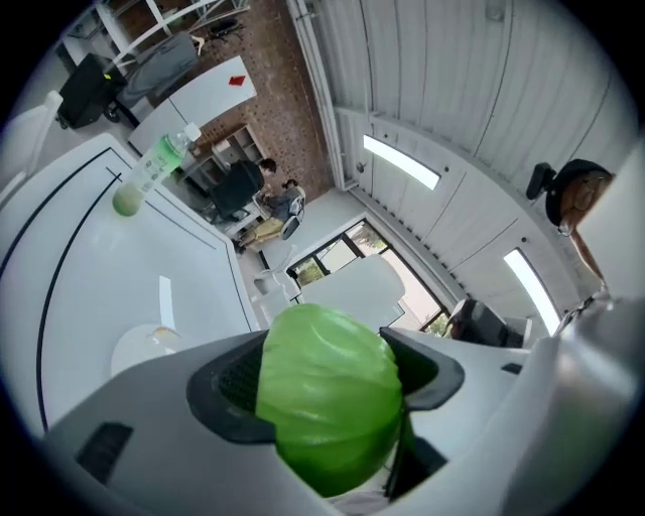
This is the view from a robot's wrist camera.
Operator: Pick the farther one: the surface at [449, 251] or the surface at [409, 242].
Robot: surface at [409, 242]
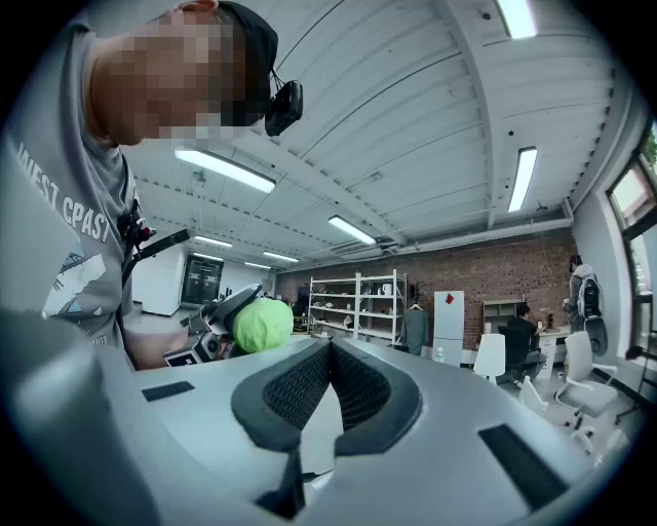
Operator: Pick the farther one: the surface at [424, 252] or the surface at [454, 290].
Robot: surface at [424, 252]
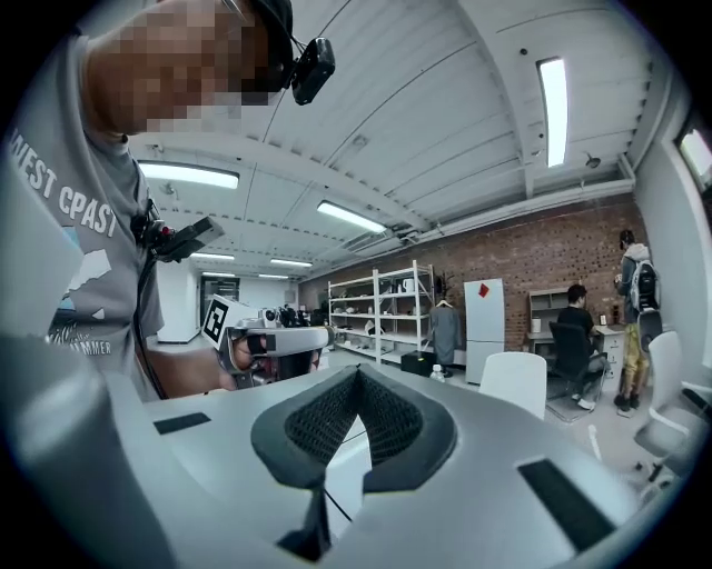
Operator: Pick the farther one: the surface at [467, 181] or the surface at [344, 137].
Robot: surface at [467, 181]
